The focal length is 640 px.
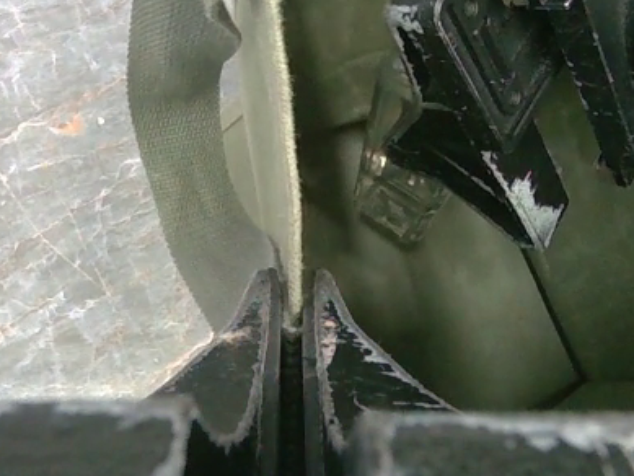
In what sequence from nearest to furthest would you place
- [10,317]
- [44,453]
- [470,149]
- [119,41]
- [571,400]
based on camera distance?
[44,453]
[470,149]
[571,400]
[10,317]
[119,41]

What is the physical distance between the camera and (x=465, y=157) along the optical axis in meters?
0.210

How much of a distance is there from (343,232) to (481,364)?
0.358ft

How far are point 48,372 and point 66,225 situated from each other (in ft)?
0.299

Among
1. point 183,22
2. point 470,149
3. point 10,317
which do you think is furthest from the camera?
point 10,317

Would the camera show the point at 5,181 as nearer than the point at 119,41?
Yes

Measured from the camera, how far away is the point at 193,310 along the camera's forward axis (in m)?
0.397

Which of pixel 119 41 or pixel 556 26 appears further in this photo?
pixel 119 41

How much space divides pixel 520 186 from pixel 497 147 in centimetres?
2.5

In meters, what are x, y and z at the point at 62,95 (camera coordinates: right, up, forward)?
(-0.174, 0.098, 0.427)

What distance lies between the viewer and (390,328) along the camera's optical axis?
14.98 inches

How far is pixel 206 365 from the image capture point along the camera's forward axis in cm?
9.2

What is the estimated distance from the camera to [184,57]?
143 mm

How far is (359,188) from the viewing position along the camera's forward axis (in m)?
0.366

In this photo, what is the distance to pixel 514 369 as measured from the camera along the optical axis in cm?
36.5

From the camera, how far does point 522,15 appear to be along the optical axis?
0.154m

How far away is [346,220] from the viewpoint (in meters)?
0.375

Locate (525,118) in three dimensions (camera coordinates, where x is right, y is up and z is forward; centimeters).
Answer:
(5.4, 3.1, 16.4)

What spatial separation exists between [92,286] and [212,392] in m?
0.337

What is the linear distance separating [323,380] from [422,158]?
0.159 meters

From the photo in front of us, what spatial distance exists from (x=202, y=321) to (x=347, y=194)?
0.120 meters

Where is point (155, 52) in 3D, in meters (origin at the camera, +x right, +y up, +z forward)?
(-0.037, 0.043, 0.143)

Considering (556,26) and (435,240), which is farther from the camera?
(435,240)
